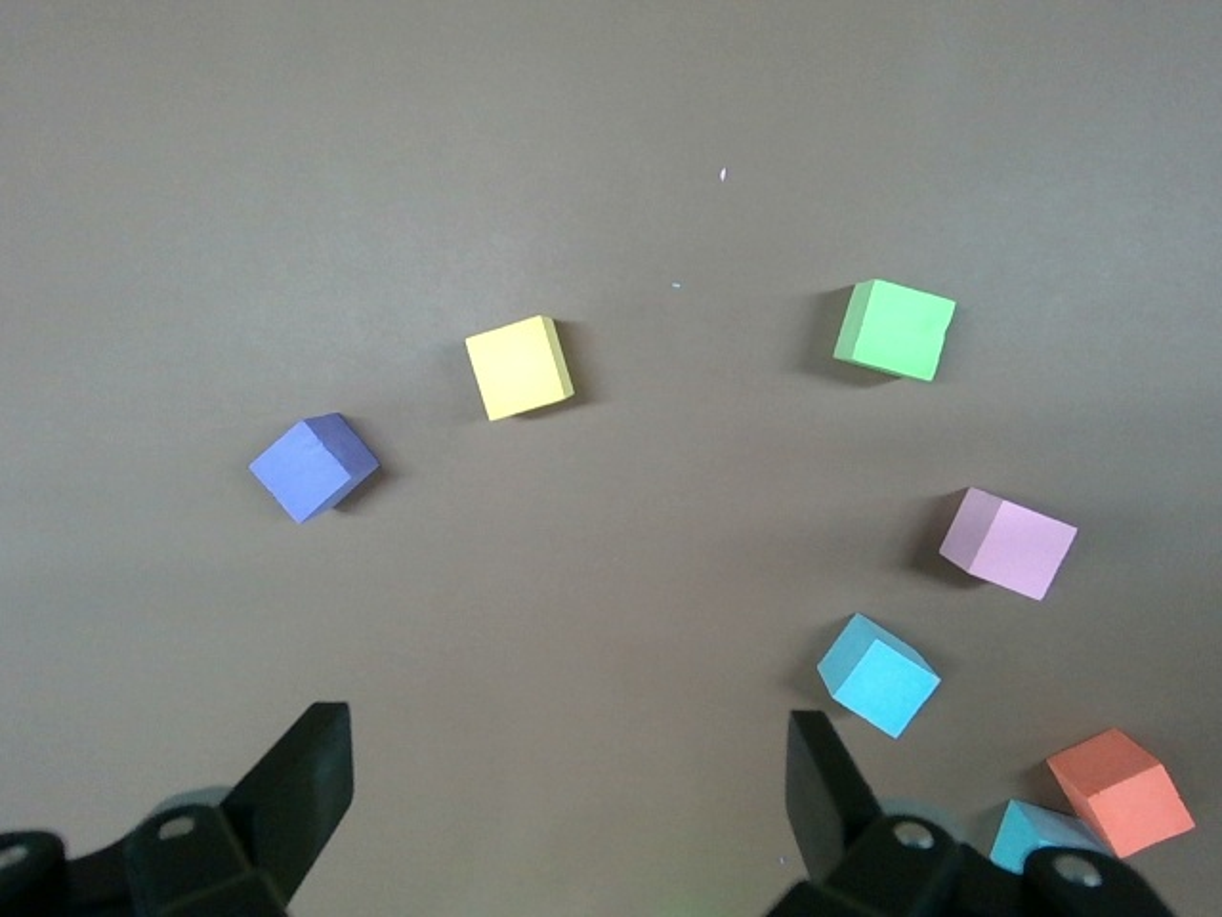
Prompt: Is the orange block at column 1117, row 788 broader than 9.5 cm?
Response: No.

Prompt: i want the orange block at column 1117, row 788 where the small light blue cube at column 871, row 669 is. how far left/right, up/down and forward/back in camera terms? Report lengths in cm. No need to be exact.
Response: Left by 19 cm, up by 9 cm, back by 0 cm.

